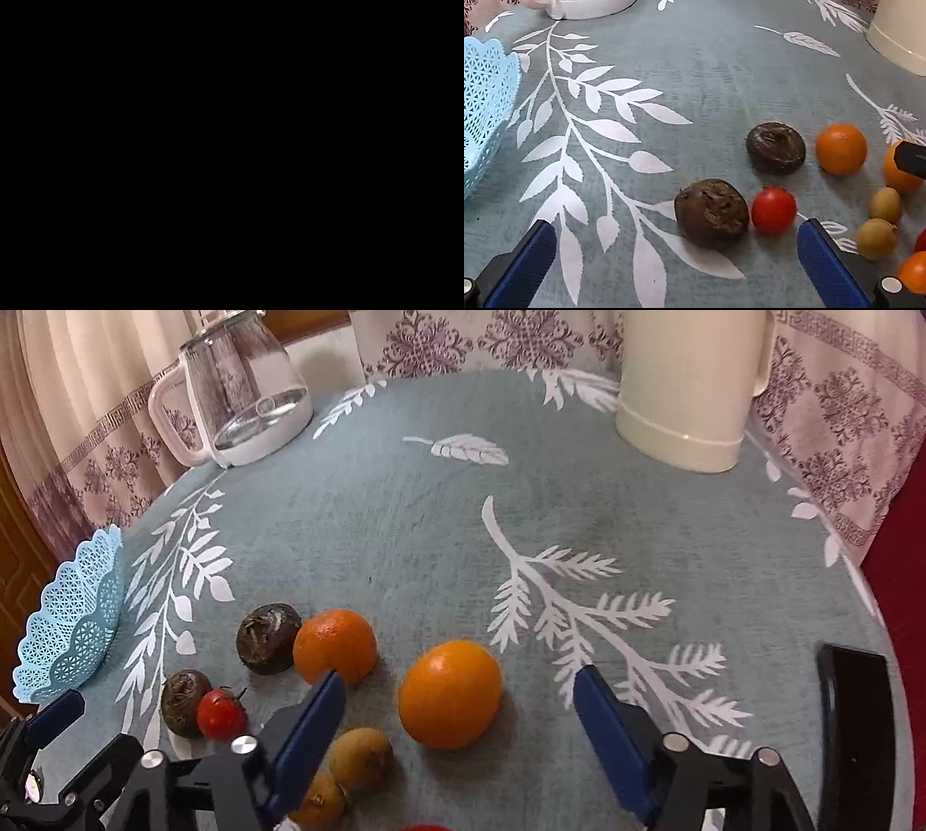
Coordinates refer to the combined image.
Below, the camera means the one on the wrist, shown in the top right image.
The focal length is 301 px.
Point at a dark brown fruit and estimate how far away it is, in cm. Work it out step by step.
Position in the image: (711, 213)
Endpoints: (698, 181), (727, 248)
Size in the image = sqrt((727 - 698)^2 + (248 - 181)^2) = 73 px
Actual size: about 4.1 cm
Distance = focal length * actual size / size in the image = 301 * 4.1 / 73 = 16.9 cm
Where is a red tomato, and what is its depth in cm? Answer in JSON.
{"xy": [774, 210], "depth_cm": 15.7}
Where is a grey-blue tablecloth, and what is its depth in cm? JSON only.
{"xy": [702, 62], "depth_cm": 29.0}
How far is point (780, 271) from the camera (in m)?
0.149
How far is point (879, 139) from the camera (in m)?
0.224
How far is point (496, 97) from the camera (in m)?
0.203
